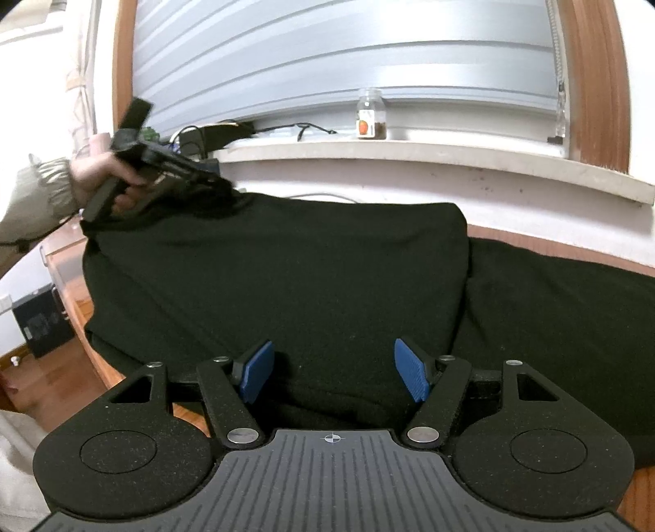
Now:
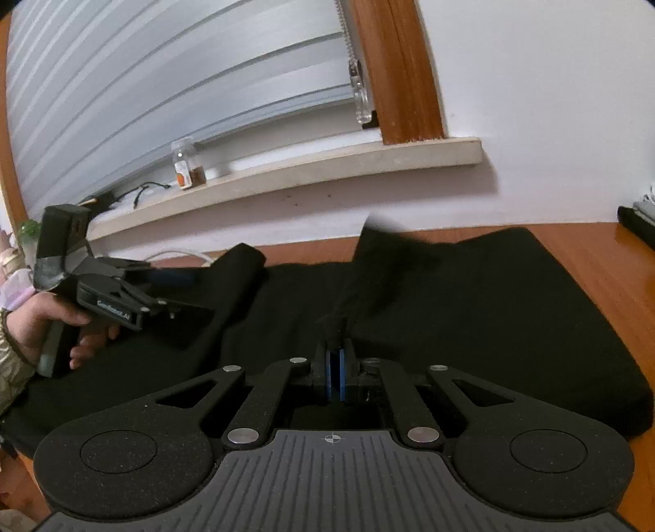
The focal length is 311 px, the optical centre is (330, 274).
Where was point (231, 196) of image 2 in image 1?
[431, 158]
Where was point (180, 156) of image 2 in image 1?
[367, 105]
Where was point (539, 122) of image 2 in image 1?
out of view
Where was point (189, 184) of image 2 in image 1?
[372, 135]
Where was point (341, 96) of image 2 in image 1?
[541, 104]
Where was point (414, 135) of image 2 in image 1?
[607, 162]
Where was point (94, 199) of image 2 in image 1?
[235, 124]
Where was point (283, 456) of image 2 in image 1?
on the gripper
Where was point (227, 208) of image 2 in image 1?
[411, 170]
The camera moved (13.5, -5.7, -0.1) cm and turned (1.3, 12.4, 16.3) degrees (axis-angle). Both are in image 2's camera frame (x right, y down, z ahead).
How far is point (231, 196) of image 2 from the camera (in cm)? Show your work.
Match in image 1: (431, 158)
Lens distortion: too large to triangulate
Estimated depth ≈ 38.6 cm
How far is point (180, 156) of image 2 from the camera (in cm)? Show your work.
Match in image 1: (367, 105)
Lens distortion: too large to triangulate
Estimated depth ≈ 43.9 cm
